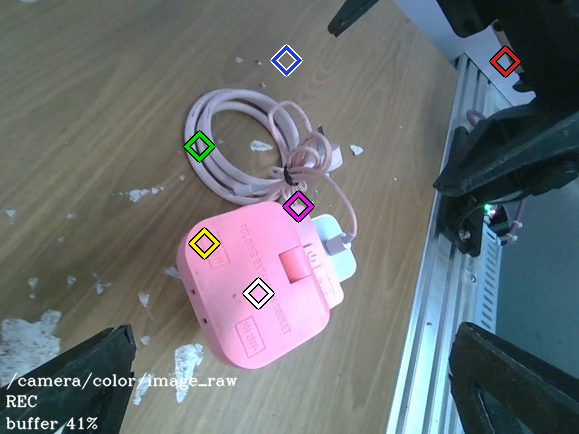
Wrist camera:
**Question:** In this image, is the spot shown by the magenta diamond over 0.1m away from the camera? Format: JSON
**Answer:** {"answer": true}

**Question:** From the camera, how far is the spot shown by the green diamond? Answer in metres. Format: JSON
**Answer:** {"answer_m": 0.27}

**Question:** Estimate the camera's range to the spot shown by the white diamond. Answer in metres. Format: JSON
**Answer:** {"answer_m": 0.15}

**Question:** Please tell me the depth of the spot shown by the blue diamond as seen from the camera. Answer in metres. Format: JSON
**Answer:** {"answer_m": 0.37}

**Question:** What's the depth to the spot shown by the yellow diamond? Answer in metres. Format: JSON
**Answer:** {"answer_m": 0.14}

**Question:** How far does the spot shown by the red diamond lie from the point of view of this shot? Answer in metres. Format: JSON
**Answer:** {"answer_m": 0.62}

